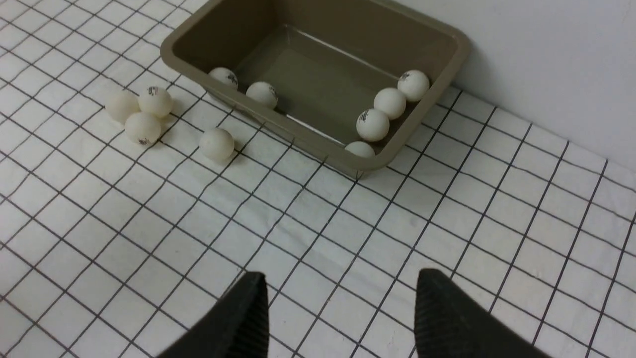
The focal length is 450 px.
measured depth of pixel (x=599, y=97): 0.497 metres.
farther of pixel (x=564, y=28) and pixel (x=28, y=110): Pixel (x=28, y=110).
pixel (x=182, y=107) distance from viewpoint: 0.603 metres.
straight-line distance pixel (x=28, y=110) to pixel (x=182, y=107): 0.206 metres.
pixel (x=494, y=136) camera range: 0.570 metres.
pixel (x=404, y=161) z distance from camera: 0.555 metres.
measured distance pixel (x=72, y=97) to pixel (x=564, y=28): 0.610 metres.
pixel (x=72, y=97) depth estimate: 0.616 metres.
